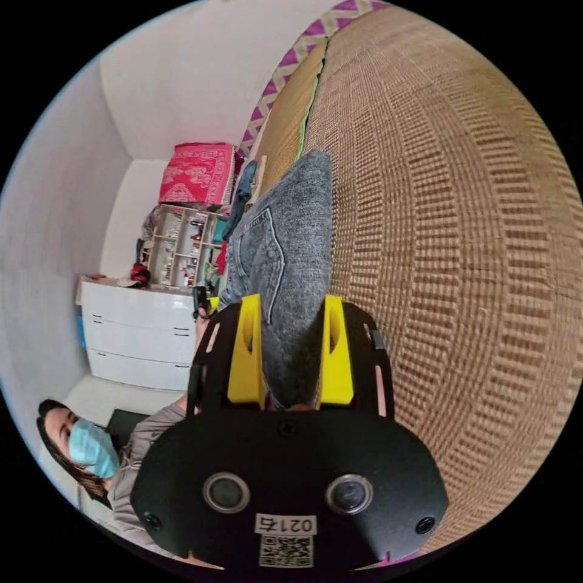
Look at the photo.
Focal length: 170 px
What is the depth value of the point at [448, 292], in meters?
0.076 meters
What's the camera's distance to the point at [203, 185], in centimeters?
173.4 centimeters
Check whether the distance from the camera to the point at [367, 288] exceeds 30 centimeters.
Nope
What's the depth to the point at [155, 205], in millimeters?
1813 millimeters
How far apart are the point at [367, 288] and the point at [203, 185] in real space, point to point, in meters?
2.430 meters
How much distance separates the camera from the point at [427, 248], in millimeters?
90 millimeters
